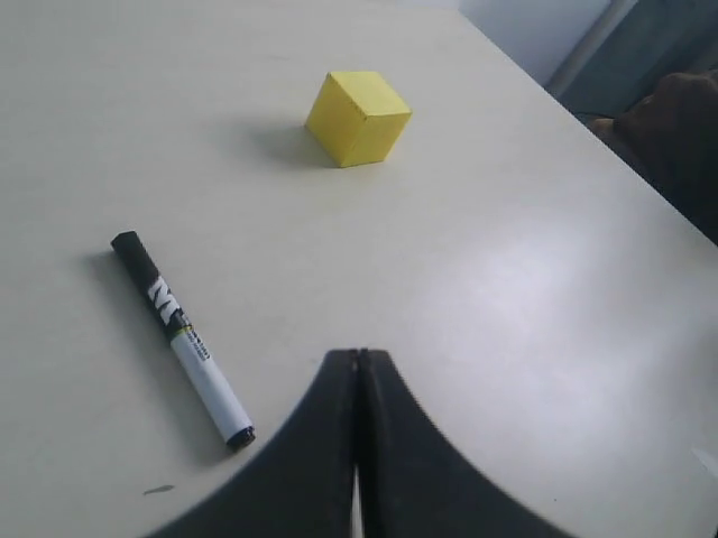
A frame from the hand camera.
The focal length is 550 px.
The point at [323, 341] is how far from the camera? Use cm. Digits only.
35.5
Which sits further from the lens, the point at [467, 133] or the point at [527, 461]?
point at [467, 133]
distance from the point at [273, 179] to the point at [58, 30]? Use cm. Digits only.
21.9
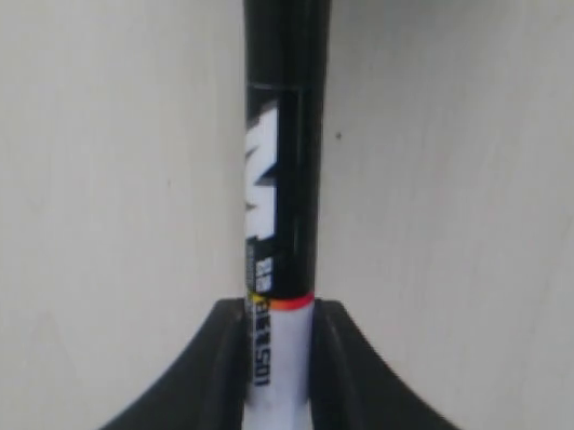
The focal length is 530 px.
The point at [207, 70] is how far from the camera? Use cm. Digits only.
12.5
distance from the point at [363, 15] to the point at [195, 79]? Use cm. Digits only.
4.2
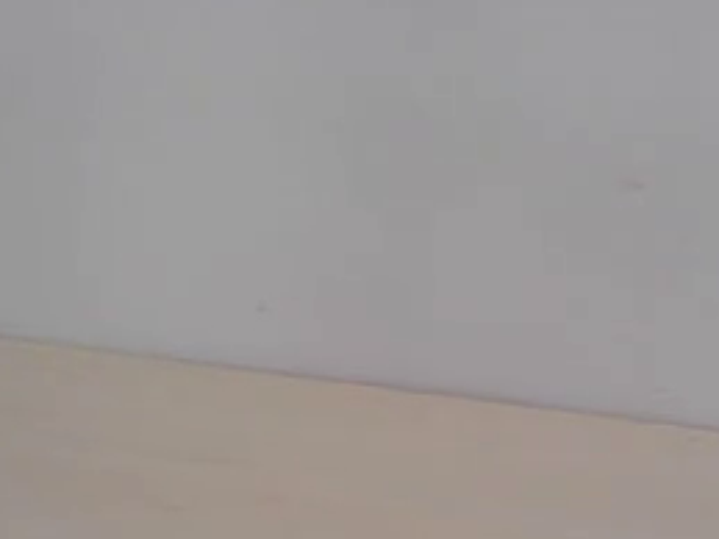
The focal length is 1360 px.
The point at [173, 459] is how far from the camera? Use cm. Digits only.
59.9
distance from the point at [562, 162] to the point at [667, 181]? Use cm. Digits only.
4.8
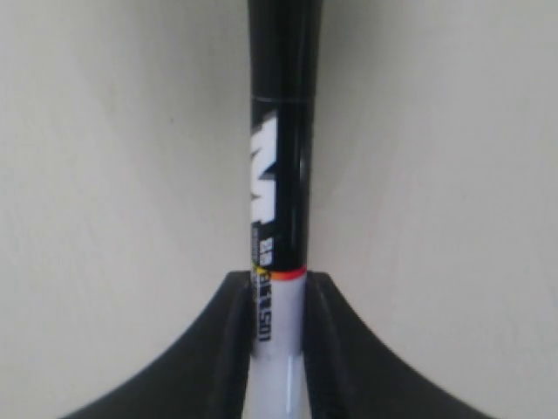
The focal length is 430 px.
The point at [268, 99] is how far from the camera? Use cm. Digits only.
8.4
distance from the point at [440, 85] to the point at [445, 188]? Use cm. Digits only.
3.0
